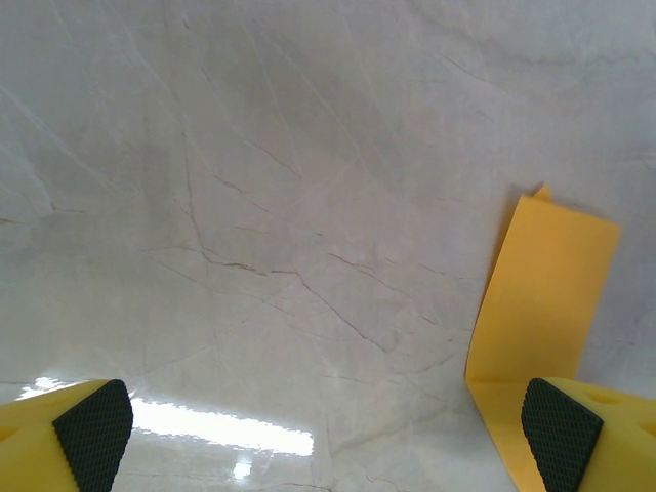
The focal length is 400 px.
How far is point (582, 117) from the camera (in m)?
0.217
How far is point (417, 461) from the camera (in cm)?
20.2
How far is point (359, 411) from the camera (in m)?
0.180
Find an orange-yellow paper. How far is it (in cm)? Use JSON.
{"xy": [551, 265], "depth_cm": 22.4}
